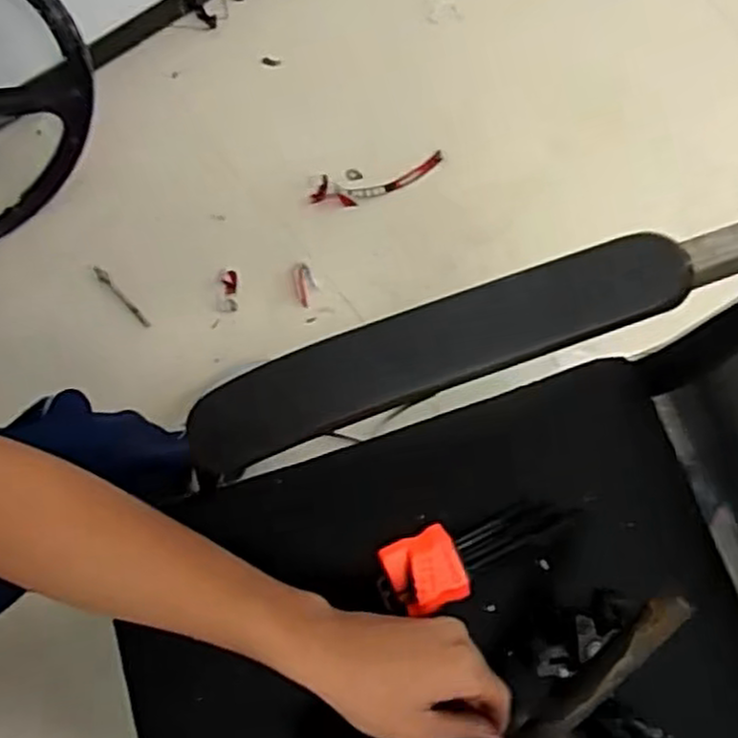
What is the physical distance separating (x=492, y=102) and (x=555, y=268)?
796mm

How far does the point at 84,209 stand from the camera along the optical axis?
1.06 metres

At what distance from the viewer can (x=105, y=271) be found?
1.03 meters

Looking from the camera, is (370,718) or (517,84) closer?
(370,718)

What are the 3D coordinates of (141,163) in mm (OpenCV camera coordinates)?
(-329, -296, 1102)

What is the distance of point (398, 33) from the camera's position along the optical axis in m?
1.17

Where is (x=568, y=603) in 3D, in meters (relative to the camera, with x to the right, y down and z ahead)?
(0.147, 0.173, 0.563)

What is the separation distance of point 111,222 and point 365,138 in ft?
1.26

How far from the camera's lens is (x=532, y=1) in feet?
3.78

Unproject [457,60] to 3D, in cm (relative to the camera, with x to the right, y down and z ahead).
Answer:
(13.3, -46.3, 114.6)

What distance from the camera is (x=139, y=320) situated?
3.437 feet

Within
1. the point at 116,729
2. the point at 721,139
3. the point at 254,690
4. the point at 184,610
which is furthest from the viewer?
the point at 721,139

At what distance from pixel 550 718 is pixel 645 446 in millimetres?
207

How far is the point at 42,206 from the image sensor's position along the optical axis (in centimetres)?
104.3

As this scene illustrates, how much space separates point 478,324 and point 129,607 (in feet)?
0.83

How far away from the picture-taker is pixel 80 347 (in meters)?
1.05

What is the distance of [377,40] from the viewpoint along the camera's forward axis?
3.825 ft

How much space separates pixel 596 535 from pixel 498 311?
0.26 m

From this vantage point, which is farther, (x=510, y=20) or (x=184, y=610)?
(x=510, y=20)

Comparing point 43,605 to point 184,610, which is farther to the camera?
point 43,605

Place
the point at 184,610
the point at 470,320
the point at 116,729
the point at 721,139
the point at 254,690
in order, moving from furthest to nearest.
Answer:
1. the point at 721,139
2. the point at 116,729
3. the point at 254,690
4. the point at 184,610
5. the point at 470,320

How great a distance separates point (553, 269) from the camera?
1.311ft

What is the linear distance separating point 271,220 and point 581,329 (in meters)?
0.78
